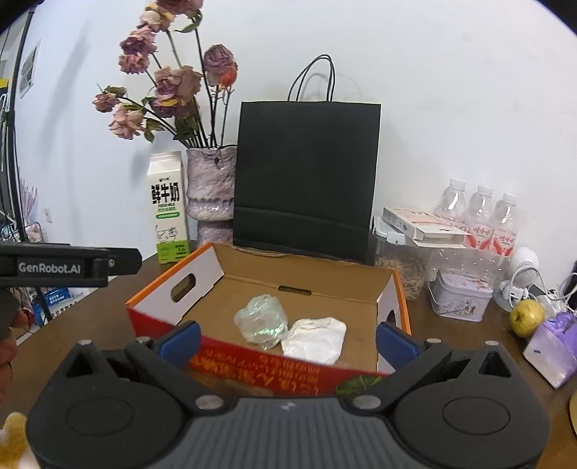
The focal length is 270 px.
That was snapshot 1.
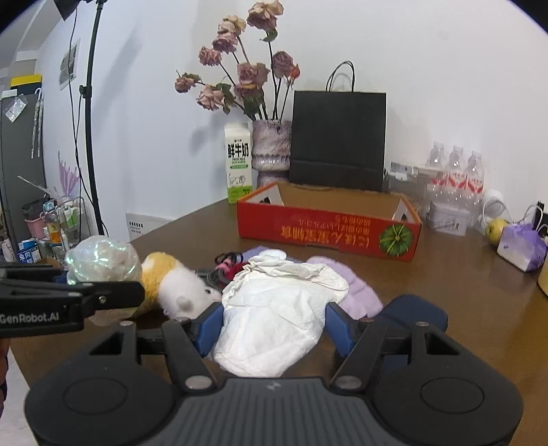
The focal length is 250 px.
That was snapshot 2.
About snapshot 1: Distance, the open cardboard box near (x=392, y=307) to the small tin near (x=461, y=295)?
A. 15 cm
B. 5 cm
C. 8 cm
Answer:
A
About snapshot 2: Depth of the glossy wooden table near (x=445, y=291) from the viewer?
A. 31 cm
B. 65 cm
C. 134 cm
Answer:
A
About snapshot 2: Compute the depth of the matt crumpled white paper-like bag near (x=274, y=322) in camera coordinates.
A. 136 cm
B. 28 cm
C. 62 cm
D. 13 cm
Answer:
D
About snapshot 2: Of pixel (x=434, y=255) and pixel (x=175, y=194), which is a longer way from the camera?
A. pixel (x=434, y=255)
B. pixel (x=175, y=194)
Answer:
B
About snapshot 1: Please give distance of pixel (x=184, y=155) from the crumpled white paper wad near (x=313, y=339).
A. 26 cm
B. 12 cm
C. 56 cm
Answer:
C
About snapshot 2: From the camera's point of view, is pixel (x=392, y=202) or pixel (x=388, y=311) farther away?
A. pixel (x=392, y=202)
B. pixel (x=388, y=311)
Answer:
A
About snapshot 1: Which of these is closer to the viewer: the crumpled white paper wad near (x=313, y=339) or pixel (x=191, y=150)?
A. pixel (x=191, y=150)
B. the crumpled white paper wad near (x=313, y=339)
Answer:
B
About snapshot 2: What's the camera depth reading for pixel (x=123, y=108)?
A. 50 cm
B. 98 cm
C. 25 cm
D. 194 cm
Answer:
B
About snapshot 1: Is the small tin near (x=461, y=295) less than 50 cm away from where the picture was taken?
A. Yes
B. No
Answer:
A
